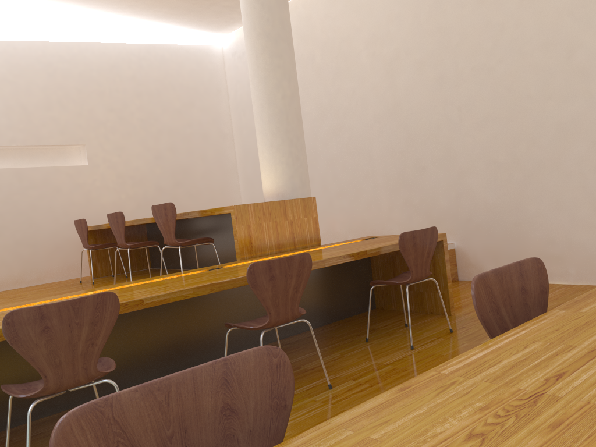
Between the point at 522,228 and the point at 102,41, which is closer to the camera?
the point at 522,228

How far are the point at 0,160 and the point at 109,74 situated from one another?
172cm

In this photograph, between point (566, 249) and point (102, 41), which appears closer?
point (566, 249)

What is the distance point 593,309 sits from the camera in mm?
1193

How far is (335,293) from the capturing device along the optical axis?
4019 mm

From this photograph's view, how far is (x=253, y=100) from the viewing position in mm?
4541

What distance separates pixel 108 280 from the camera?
18.4 feet

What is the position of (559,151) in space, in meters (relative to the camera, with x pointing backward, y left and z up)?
(-4.29, -2.18, 0.60)

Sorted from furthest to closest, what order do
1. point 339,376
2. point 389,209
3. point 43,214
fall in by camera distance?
1. point 43,214
2. point 389,209
3. point 339,376

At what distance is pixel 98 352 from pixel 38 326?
243 millimetres

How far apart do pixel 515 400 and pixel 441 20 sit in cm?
490

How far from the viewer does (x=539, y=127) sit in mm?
4400

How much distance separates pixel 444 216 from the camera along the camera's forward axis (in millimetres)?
5212

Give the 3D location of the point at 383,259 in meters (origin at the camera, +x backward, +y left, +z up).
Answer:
(-4.18, -0.70, -0.29)

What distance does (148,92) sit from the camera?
23.2 feet

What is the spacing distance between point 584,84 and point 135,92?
532cm

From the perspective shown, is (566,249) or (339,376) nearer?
(339,376)

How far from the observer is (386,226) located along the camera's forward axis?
19.1ft

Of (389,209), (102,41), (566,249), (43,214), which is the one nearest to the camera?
(566,249)

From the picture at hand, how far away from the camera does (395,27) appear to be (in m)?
5.41

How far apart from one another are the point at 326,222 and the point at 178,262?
6.24 ft

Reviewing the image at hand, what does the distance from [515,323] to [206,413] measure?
93cm

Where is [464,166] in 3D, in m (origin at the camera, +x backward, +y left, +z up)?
(-4.98, -1.60, 0.55)
